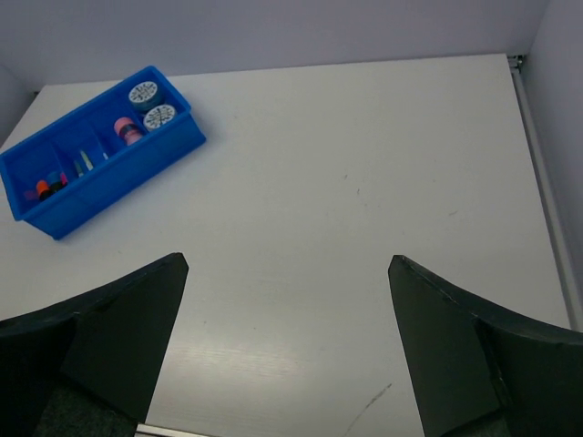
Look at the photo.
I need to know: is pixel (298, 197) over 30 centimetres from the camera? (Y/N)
Y

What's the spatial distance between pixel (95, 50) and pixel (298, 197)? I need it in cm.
Looks like 61.8 centimetres.

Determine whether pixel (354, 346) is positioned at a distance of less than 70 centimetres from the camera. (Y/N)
Y

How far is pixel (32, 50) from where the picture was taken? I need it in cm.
Approximately 83.3 centimetres.

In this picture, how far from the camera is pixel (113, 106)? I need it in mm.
About 733 millimetres from the camera.

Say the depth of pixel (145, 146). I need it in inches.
Approximately 24.8 inches.

